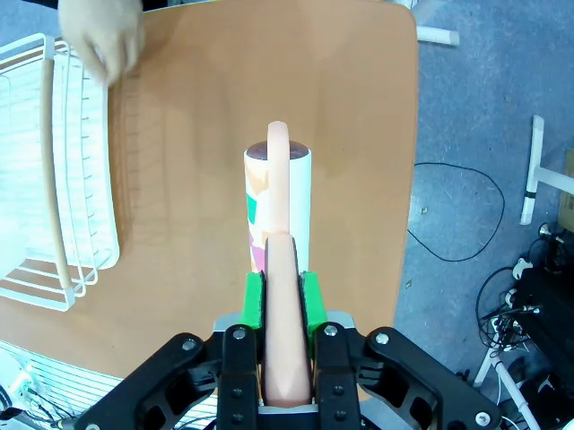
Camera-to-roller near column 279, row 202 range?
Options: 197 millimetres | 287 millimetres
197 millimetres
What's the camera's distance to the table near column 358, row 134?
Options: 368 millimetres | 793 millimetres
368 millimetres
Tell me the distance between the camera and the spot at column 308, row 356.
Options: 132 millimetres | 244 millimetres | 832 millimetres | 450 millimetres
132 millimetres
